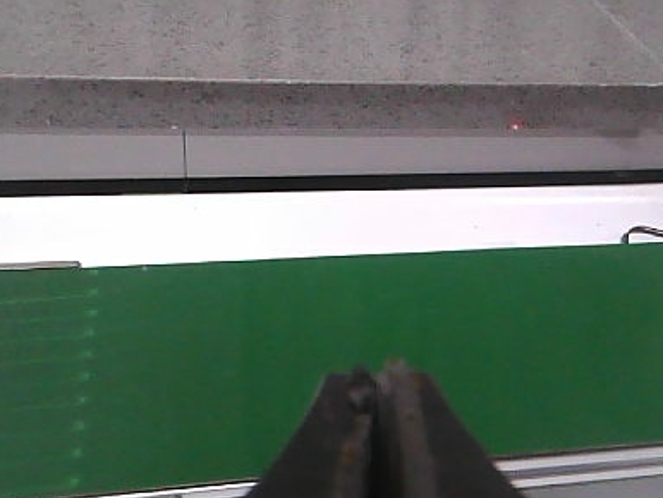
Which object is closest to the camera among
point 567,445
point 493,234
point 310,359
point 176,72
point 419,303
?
point 567,445

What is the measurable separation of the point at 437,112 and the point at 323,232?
125mm

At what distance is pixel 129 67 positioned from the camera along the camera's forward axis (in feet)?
1.943

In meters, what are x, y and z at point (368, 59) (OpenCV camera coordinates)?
(0.028, -0.144, 0.636)

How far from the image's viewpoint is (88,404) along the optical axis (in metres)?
0.384

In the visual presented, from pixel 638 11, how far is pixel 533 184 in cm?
21.4

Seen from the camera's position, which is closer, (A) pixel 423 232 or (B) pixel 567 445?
(B) pixel 567 445

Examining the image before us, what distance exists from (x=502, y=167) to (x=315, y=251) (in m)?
0.186

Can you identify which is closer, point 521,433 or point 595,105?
point 521,433

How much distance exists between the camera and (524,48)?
2.209 ft

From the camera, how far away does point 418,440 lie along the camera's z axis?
9.3 centimetres

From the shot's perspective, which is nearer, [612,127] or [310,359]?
[310,359]

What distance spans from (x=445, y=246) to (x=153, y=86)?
0.769 feet

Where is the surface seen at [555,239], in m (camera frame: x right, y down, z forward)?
(0.169, -0.007, 0.627)

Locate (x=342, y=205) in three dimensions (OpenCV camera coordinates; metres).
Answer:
(0.009, -0.034, 0.644)

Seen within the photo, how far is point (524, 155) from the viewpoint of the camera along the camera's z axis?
674mm

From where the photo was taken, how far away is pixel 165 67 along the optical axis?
0.597 meters

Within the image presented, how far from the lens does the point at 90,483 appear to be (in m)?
0.349

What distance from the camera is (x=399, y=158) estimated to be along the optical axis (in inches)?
25.93

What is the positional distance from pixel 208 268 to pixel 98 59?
21.8cm

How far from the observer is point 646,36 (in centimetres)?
71.4

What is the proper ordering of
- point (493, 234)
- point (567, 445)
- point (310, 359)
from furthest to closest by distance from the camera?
point (493, 234) → point (310, 359) → point (567, 445)

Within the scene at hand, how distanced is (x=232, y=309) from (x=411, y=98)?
25.3 centimetres
